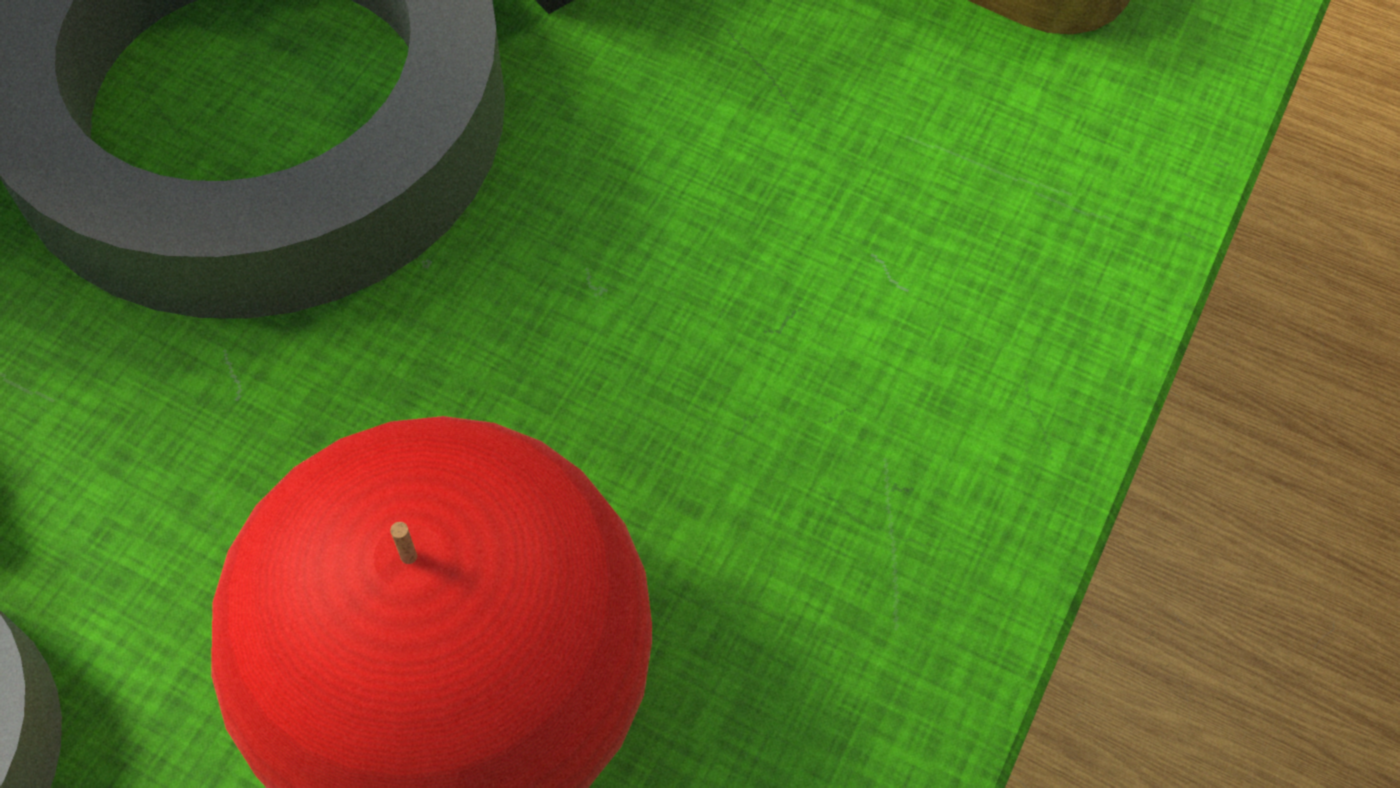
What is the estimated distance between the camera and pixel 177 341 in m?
0.323

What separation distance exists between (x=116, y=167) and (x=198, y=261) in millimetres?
29

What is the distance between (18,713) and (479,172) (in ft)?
0.481

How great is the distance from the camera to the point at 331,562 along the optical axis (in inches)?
9.04

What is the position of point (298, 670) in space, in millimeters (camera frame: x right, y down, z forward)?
(-60, 41, 226)

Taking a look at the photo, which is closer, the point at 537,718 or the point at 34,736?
the point at 537,718

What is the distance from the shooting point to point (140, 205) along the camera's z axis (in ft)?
1.017

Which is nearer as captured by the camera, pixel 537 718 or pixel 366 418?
pixel 537 718

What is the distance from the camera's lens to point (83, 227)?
1.007 feet

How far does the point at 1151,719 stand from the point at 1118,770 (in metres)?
0.044

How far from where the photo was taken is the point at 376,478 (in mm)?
237

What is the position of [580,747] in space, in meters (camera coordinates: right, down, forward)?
(-0.019, 0.055, 0.238)

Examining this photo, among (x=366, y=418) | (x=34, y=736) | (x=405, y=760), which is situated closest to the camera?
(x=405, y=760)

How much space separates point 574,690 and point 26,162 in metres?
0.172

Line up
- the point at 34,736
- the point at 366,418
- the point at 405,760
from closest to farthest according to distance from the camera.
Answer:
the point at 405,760, the point at 34,736, the point at 366,418

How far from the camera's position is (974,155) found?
1.156ft

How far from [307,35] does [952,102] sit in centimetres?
15.4

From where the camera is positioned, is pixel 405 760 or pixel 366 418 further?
pixel 366 418

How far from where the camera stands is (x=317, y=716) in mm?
226

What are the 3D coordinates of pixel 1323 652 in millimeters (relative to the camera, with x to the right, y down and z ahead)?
(429, 178, 1048)

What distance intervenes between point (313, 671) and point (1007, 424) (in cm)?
15.8

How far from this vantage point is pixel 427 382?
1.050ft

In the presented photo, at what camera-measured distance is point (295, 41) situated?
0.362 meters
